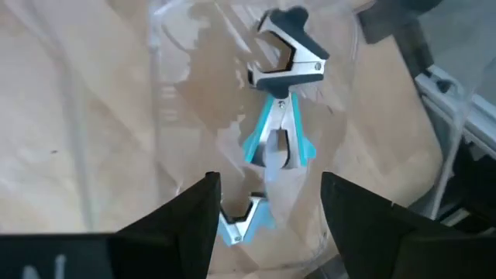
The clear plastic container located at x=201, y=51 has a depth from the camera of 7 inches.
